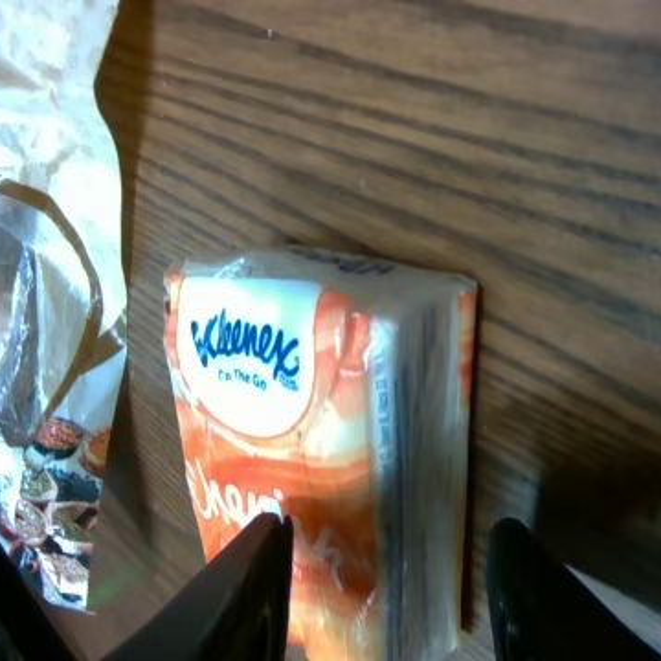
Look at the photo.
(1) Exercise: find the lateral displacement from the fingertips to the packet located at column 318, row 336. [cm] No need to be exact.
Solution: left: 1
